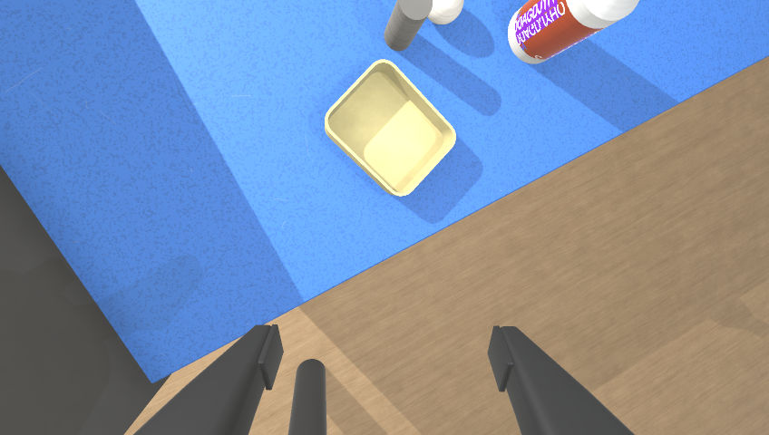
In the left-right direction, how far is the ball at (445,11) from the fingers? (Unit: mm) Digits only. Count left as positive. -60
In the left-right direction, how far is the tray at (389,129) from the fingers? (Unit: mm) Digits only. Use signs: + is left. -3
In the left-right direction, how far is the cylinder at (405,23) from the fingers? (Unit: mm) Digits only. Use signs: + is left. -18
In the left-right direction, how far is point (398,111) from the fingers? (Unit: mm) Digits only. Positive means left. -14
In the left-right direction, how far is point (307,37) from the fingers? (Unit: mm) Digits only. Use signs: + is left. 83
